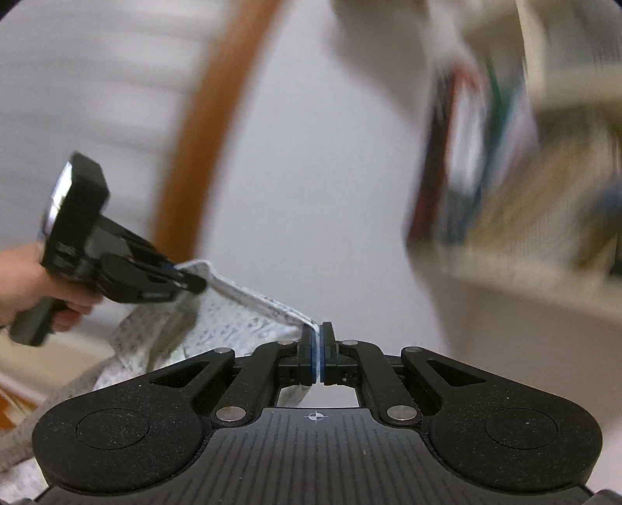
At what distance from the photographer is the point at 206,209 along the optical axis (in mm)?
420

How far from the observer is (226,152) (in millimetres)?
414

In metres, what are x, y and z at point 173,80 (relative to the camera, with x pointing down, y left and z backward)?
(-0.318, 0.251, -0.392)

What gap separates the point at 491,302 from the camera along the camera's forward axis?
0.536 metres

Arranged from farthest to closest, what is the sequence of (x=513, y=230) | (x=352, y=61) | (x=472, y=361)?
(x=472, y=361) → (x=352, y=61) → (x=513, y=230)

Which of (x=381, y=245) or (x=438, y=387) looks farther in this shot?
(x=381, y=245)

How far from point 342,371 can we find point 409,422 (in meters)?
0.040

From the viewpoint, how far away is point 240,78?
39.5 centimetres

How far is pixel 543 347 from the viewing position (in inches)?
15.43

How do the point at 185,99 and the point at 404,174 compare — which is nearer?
the point at 185,99

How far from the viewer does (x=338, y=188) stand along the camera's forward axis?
1.535 feet

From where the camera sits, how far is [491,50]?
1.430 ft

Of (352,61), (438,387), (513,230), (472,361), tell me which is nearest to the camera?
(438,387)

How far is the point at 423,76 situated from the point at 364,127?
199 mm

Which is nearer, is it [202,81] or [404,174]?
[202,81]

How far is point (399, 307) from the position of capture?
529mm

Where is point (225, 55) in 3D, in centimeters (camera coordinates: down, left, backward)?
(-35.2, 15.5, -38.6)

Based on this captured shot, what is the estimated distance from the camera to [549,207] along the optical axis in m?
0.296

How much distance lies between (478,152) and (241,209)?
398 millimetres

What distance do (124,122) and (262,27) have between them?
29.3cm

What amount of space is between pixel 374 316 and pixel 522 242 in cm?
28.9

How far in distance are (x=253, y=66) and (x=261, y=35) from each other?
2.78 inches

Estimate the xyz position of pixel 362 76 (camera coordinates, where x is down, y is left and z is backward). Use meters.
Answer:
(-0.337, -0.083, -0.446)
